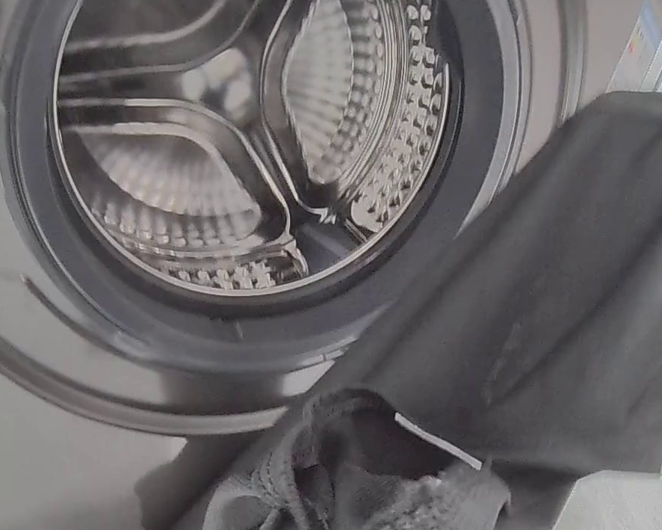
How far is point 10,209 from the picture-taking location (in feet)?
0.504

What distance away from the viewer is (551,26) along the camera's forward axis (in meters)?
0.230

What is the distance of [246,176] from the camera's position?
50.3cm

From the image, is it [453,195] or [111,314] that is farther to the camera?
[453,195]

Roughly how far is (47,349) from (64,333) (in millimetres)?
18

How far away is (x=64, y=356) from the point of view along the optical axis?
0.209 metres

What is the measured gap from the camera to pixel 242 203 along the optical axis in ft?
1.724

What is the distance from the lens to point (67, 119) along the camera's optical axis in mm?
375

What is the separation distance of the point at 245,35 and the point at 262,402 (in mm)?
388

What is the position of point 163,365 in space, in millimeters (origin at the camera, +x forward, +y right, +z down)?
(242, -112, 67)

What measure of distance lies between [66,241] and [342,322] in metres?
0.205

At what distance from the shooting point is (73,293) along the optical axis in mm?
189

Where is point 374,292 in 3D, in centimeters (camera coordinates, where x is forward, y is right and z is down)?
(32.9, 3.7, 2.4)

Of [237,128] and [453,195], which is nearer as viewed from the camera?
[453,195]

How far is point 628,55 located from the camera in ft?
0.884

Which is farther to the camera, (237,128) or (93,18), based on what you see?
(237,128)

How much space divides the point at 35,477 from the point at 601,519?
1.047 metres

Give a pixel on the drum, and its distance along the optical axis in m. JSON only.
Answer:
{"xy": [237, 118], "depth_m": 0.453}
